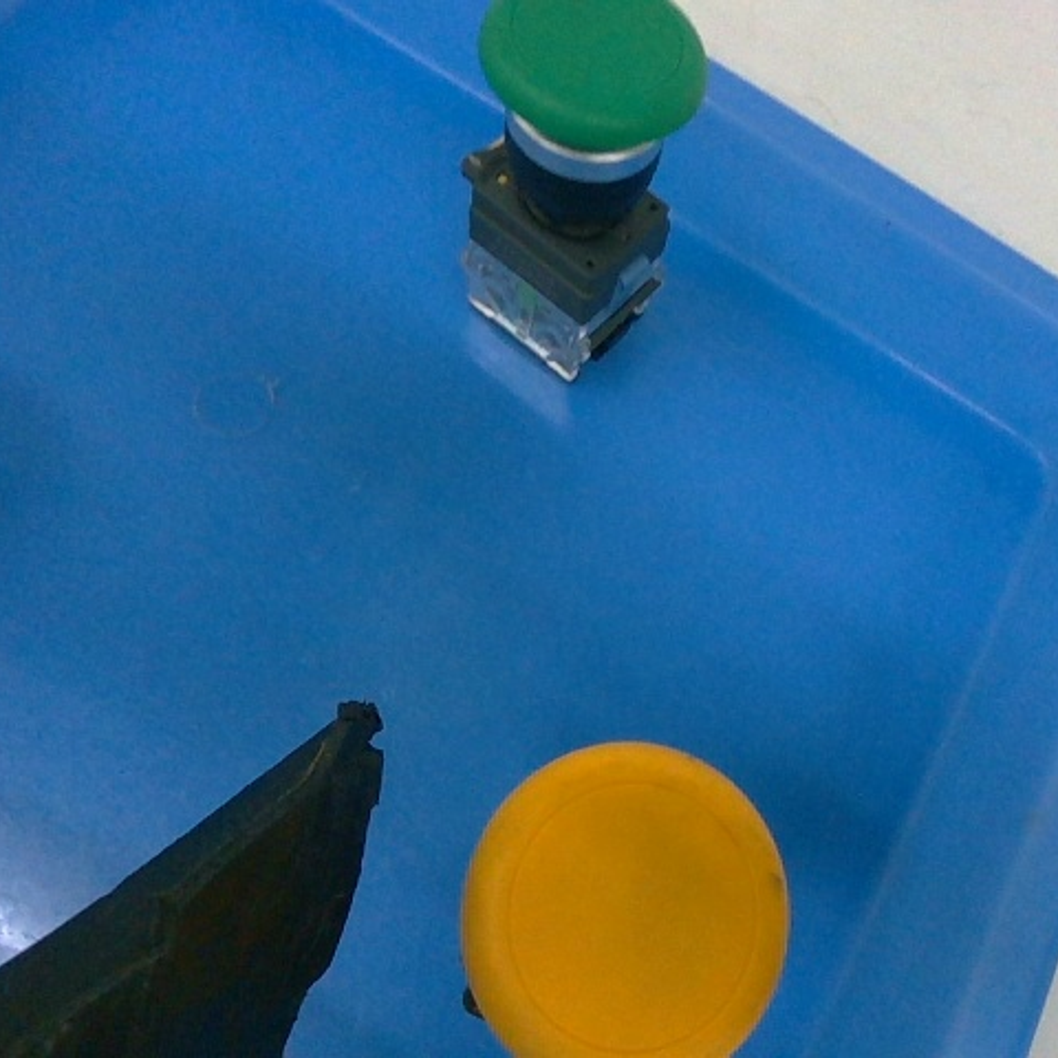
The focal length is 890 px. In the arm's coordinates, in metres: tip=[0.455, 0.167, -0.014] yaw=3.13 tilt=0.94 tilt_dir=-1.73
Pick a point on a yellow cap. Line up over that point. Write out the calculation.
Yellow cap: at (627, 895)
Where the gripper would land: (724, 761)
Offset right in the image ≈ -0.011 m
Offset up in the image ≈ -0.015 m
Image right, in the arm's axes = (cos(yaw), sin(yaw)) = (cos(3.13), sin(3.13)) = (-1.000, 0.012)
Image up, in the arm's axes = (-sin(yaw), cos(yaw)) = (-0.012, -1.000)
Move = offset right × image right + offset up × image up = -0.011 × (-1.000, 0.012) + (-0.015) × (-0.012, -1.000) = (0.011, 0.015) m
Goal = tip + move = (0.455, 0.167) + (0.011, 0.015) = (0.466, 0.182) m
Distance to move = √(0.011² + 0.015²) = 0.019 m
Lined up already (within 0.02 m)? 0.019 < 0.02, so yes
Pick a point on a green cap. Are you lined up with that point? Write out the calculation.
Green cap: at (594, 58)
Where the gripper would land: (724, 761)
Offset right in the image ≈ -0.021 m
Offset up in the image ≈ 0.111 m
Image right, in the arm's axes = (cos(yaw), sin(yaw)) = (cos(3.13), sin(3.13)) = (-1.000, 0.012)
Image up, in the arm's axes = (-sin(yaw), cos(yaw)) = (-0.012, -1.000)
Move = offset right × image right + offset up × image up = -0.021 × (-1.000, 0.012) + 0.111 × (-0.012, -1.000) = (0.020, -0.111) m
Goal = tip + move = (0.455, 0.167) + (0.020, -0.111) = (0.475, 0.056) m
Distance to move = √(0.020² + (-0.111)²) = 0.113 m
Lined up (within 0.02 m)? 0.113 ≥ 0.02, so no
